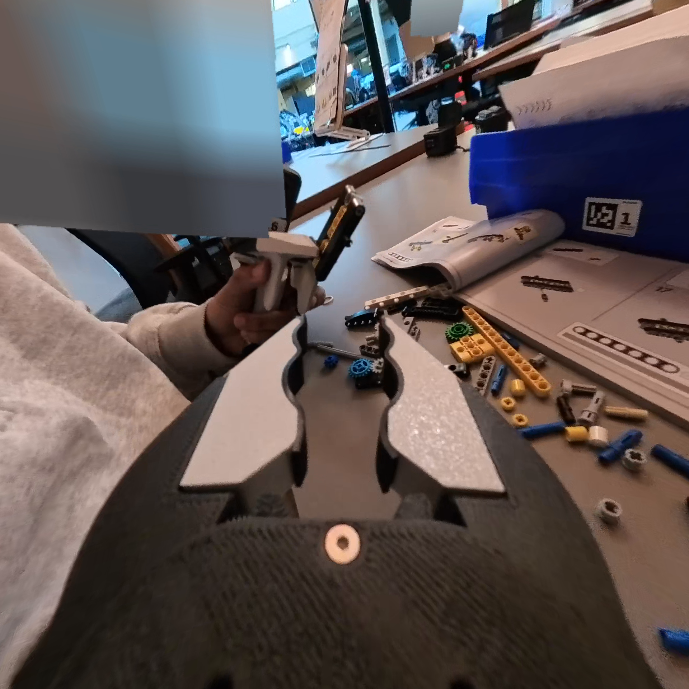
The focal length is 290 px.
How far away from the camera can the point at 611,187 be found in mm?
226

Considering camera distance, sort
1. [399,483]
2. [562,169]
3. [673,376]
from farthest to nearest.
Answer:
[562,169], [673,376], [399,483]

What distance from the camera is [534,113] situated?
24.7cm

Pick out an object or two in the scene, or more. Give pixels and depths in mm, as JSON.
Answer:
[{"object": "blue bin", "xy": [559, 179], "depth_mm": 255}, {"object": "table", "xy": [410, 201], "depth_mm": 539}, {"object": "green gear", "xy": [458, 331], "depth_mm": 235}, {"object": "blue gear", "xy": [360, 367], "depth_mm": 249}, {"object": "long yellow beam", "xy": [503, 350], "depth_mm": 204}, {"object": "open manual", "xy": [559, 298], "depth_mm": 226}]

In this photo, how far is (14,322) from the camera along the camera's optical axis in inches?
7.44

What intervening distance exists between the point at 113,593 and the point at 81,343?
0.239 metres

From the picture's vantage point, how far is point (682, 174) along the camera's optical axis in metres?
0.187

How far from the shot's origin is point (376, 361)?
245mm

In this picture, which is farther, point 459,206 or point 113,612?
point 459,206

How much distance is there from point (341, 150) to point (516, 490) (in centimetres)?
149.2

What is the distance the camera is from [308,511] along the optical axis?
17.8 centimetres

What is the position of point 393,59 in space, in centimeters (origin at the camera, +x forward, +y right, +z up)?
(407.0, 69.5, 401.4)

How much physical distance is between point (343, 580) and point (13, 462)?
0.191 metres

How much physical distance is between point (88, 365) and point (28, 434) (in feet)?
0.240

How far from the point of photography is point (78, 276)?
3.445 m

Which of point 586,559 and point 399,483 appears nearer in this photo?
point 586,559

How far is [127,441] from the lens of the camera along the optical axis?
212 millimetres

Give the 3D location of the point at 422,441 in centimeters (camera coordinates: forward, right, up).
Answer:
(7.3, 2.0, -2.4)
